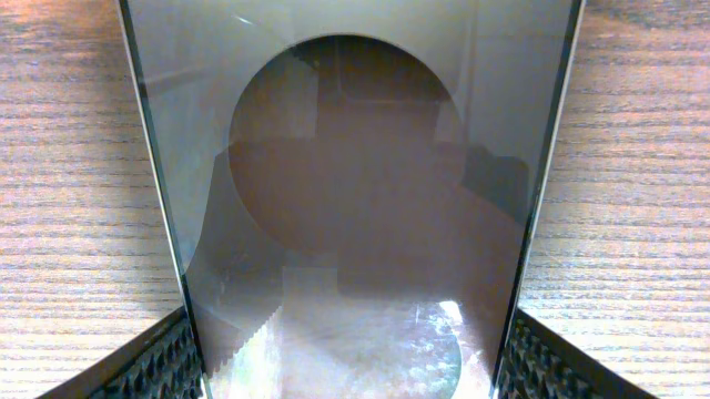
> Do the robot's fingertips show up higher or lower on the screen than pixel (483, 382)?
In the camera image, the robot's fingertips appear higher than pixel (483, 382).
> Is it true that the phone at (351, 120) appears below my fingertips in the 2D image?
No.
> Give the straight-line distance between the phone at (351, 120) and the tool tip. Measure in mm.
The fingertips are 55 mm from the phone at (351, 120).
